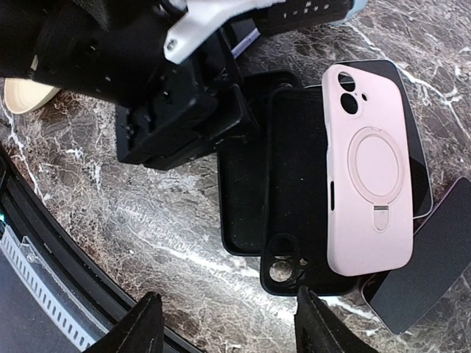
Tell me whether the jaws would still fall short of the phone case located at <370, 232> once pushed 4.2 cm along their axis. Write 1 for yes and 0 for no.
1
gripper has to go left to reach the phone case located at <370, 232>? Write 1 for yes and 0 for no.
0
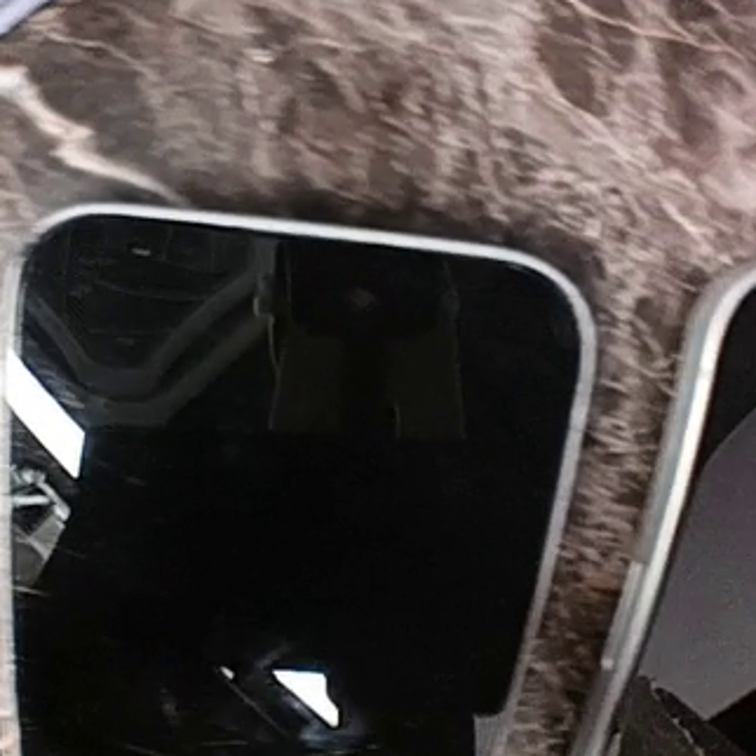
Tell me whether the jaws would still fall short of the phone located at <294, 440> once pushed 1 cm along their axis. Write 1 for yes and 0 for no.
1
